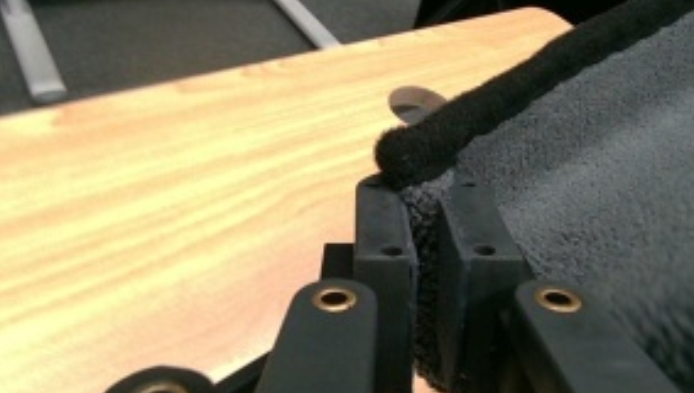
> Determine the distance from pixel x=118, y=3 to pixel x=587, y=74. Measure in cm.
That's roughly 161.4 centimeters.
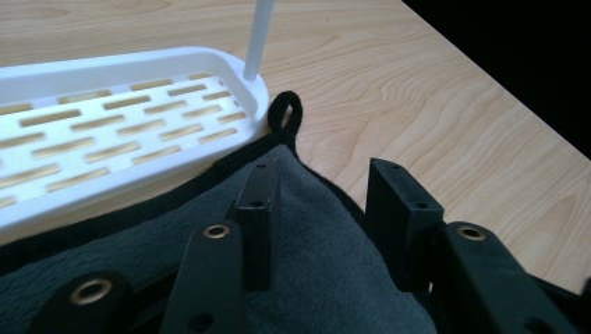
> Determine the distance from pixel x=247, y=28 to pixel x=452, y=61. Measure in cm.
That's roughly 22.8 centimeters.
